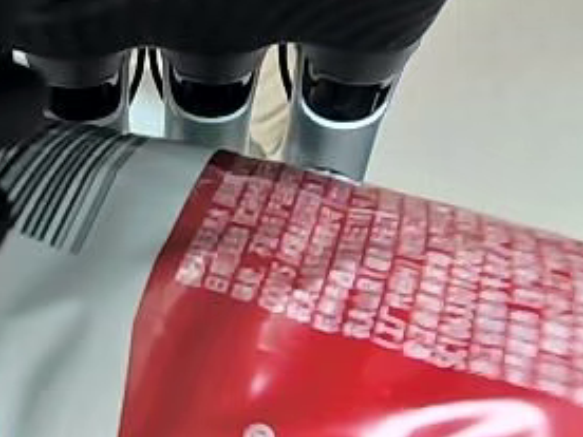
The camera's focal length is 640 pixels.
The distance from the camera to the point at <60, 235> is 3 inches.
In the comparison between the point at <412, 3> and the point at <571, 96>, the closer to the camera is the point at <412, 3>.
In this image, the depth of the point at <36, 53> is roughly 3 inches.
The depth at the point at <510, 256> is 4 inches.
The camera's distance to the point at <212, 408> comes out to 3 inches.
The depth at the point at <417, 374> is 3 inches.
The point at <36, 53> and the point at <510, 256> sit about 3 inches from each other.
